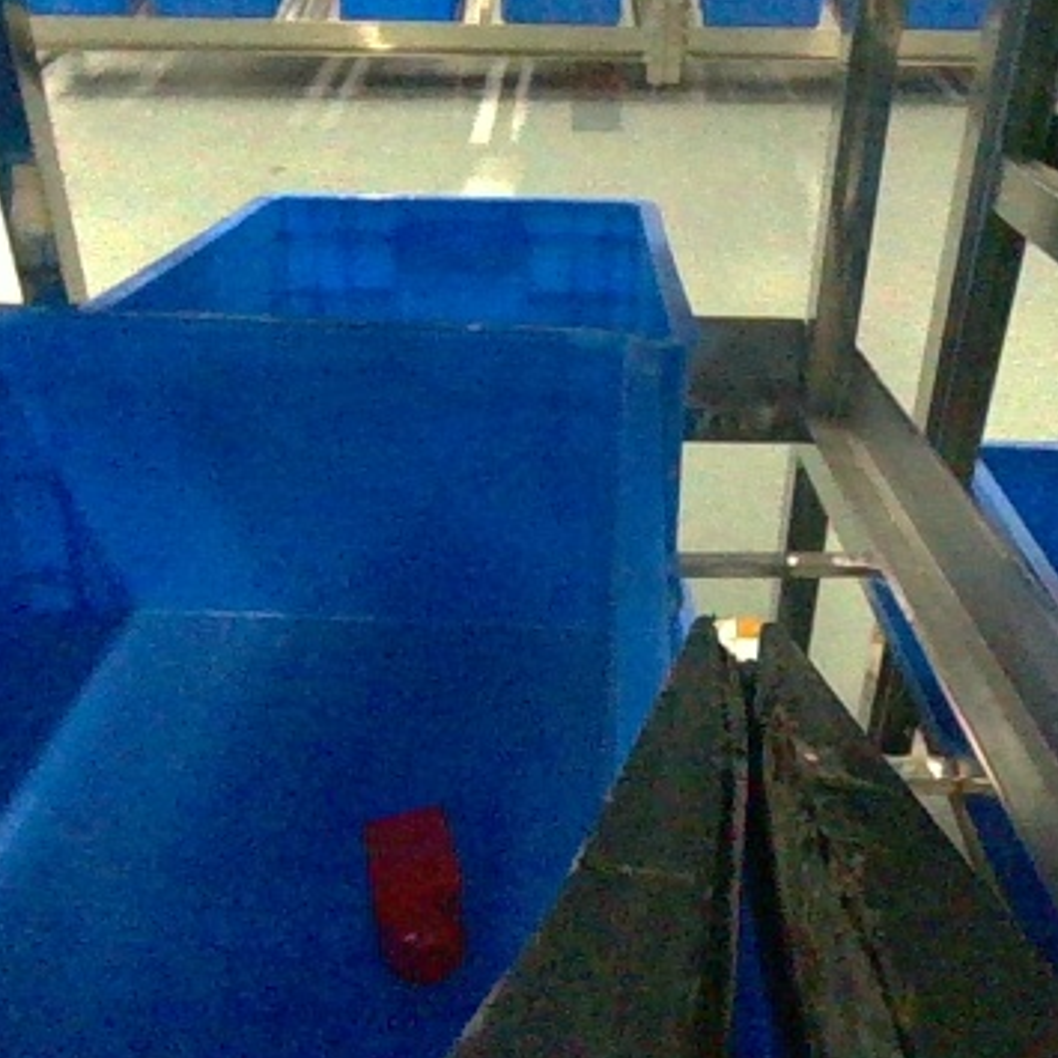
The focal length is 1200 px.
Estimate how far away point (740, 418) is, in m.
1.030
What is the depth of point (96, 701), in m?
0.542
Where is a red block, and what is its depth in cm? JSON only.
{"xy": [409, 844], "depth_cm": 43.2}
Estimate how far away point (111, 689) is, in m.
0.551
